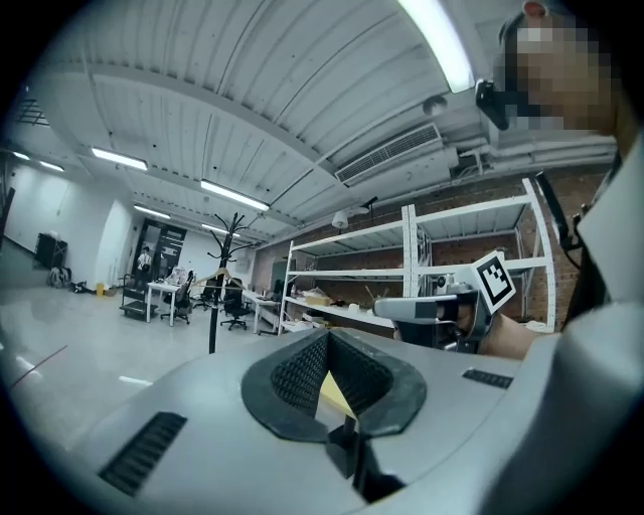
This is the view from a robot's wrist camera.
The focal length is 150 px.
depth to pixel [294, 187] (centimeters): 256
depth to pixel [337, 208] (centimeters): 308
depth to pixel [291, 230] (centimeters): 435
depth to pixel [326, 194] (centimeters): 265
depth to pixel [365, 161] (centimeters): 154
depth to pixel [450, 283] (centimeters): 18
